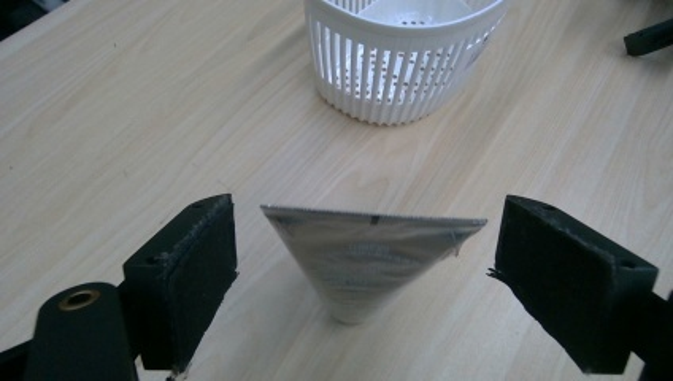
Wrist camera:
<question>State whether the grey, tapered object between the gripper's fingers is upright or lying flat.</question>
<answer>It is standing upright, with its narrow end down.</answer>
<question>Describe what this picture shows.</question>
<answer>A black two-fingered gripper is held over a wooden surface, with a grey, tapered object between its fingers and a white slotted plastic basket behind it.</answer>
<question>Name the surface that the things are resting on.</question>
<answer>A light wood-grain tabletop</answer>
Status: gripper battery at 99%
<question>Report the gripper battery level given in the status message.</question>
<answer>99%</answer>
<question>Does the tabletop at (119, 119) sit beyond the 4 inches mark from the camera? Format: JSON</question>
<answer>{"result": true}</answer>
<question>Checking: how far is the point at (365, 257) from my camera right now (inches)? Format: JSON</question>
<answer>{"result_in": 4.5}</answer>
